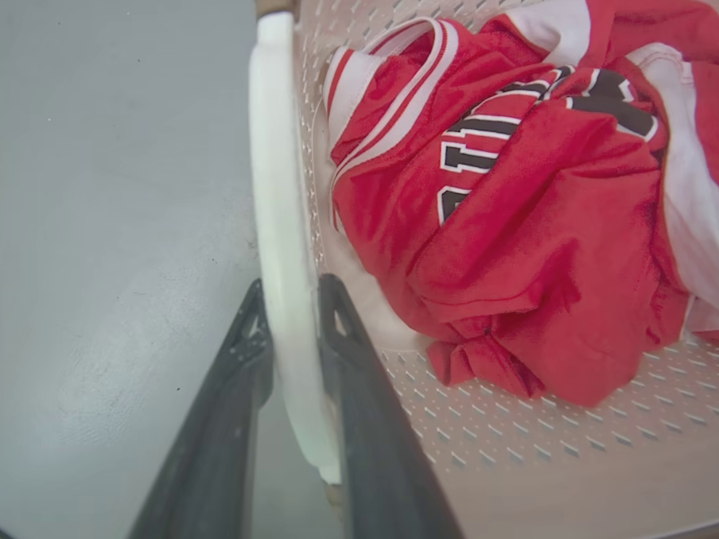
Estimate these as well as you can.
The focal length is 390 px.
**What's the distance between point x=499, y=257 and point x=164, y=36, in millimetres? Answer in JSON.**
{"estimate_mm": 238}

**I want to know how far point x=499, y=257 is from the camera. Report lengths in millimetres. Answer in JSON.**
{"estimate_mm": 191}

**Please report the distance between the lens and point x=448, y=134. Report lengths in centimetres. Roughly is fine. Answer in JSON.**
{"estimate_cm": 20}

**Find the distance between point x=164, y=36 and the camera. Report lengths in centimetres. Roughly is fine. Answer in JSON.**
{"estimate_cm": 23}

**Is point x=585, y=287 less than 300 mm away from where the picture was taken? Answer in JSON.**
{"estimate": true}

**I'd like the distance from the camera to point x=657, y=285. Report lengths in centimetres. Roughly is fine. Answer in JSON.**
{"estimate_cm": 23}

